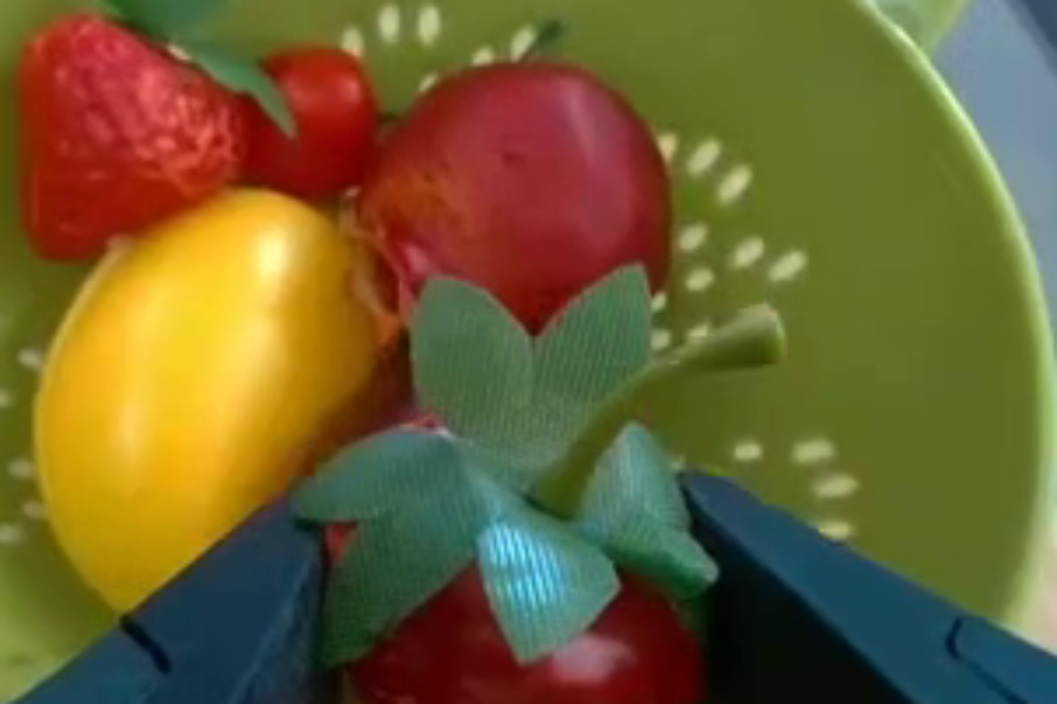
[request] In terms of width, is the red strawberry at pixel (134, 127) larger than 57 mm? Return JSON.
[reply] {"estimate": false}
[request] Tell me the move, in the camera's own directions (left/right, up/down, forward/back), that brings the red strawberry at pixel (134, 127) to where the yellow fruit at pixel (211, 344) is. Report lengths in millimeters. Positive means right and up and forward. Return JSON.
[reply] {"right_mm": 10, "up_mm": -28, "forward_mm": 1}
